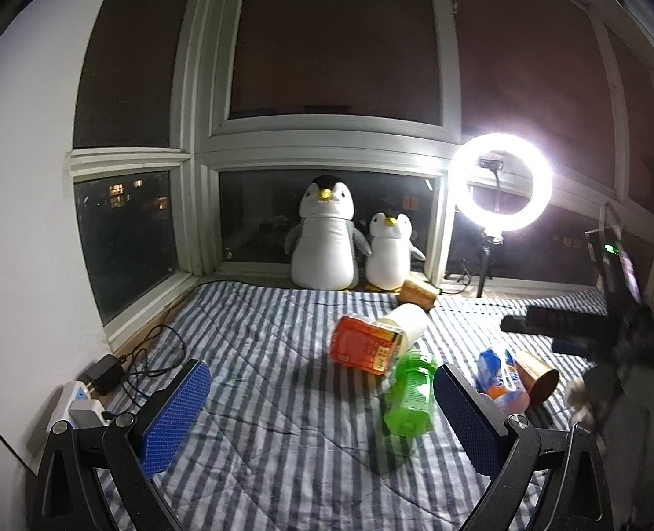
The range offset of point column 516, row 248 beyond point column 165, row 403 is 69.1 centimeters.
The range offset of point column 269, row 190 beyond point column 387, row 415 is 47.6 centimeters.
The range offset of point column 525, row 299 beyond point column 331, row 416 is 33.1 centimeters.
